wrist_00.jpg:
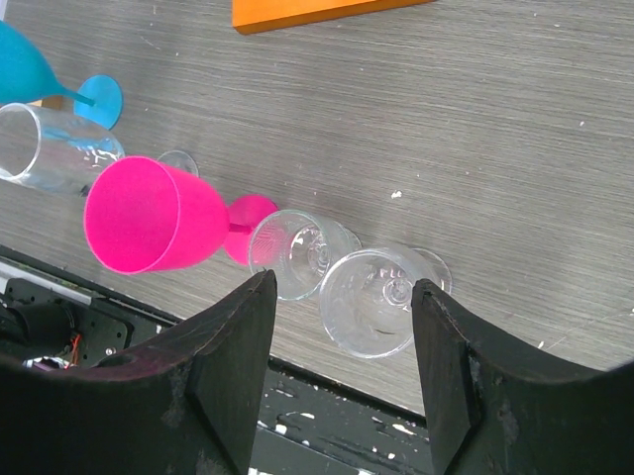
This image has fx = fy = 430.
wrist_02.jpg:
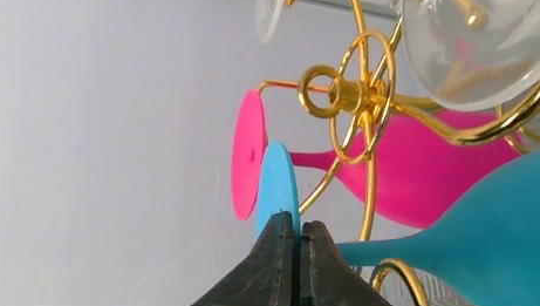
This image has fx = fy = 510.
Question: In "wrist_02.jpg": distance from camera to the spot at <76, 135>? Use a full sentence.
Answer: The distance between the camera and the spot at <76, 135> comes out to 69.7 centimetres.

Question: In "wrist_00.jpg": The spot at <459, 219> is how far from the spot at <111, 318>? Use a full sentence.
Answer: From the spot at <111, 318> to the spot at <459, 219> it is 40.4 centimetres.

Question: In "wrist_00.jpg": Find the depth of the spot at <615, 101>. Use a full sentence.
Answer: The spot at <615, 101> appears at a camera distance of 34.1 centimetres.

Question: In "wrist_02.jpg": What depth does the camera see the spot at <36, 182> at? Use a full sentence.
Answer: The spot at <36, 182> is at a depth of 67.7 centimetres.

